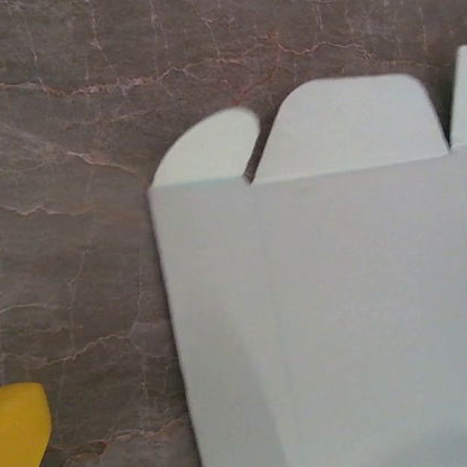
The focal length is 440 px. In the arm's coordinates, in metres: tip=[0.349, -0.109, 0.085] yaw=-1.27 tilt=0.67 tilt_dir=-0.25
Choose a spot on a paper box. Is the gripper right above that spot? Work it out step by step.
Paper box: at (375, 320)
Going straight down, the gripper lands at: (189, 346)
Offset right in the image ≈ 0.080 m
Offset up in the image ≈ 0.005 m
Image right, in the arm's axes = (cos(yaw), sin(yaw)) = (cos(-1.27), sin(-1.27)) = (0.296, -0.955)
Image up, in the arm's axes = (-sin(yaw), cos(yaw)) = (0.955, 0.296)
Move = offset right × image right + offset up × image up = 0.080 × (0.296, -0.955) + 0.005 × (0.955, 0.296) = (0.028, -0.075) m
Goal = tip + move = (0.349, -0.109) + (0.028, -0.075) = (0.377, -0.184) m
Length of the move = √(0.028² + (-0.075)²) = 0.080 m
Lined up (within 0.02 m)? 0.080 ≥ 0.02, so no
